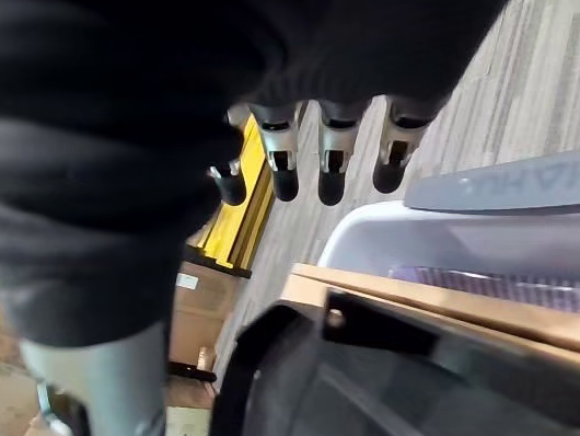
Question: Can you tell if the point at (55, 377) is more than 30 millimetres away from the camera? Reply YES or NO.
Answer: YES

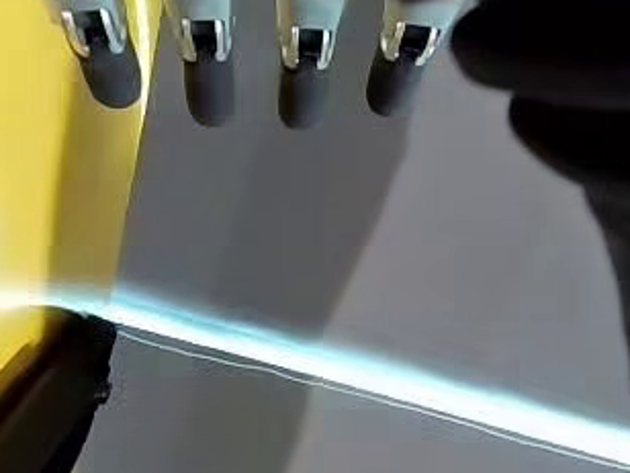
Question: Can you tell if the point at (381, 379) is more than 1700 millimetres away from the camera? Reply YES or NO.
Answer: NO

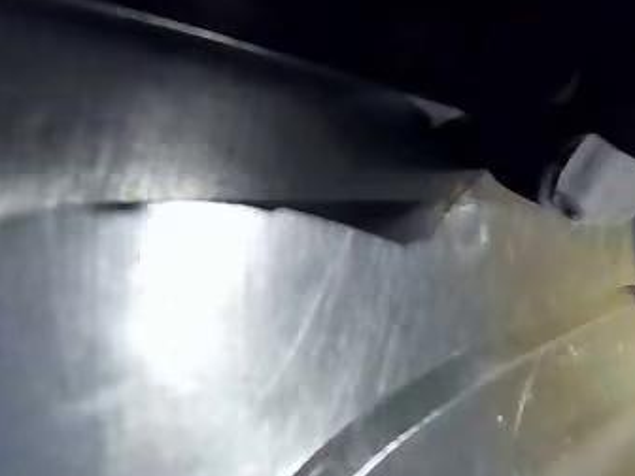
Question: Can you tell if the point at (456, 386) is more than 200 millimetres away from the camera? Reply YES or NO.
Answer: NO

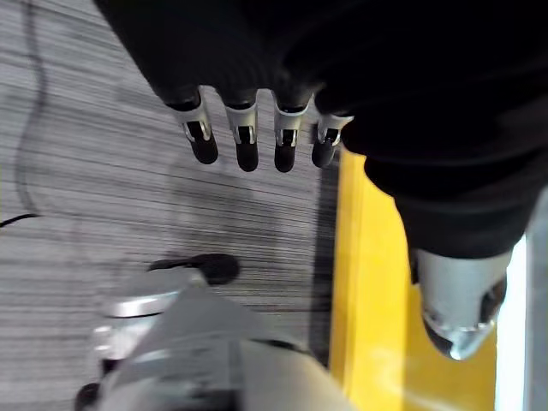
Question: Can you tell if the point at (318, 103) is more than 31 millimetres away from the camera? Reply YES or NO.
Answer: YES

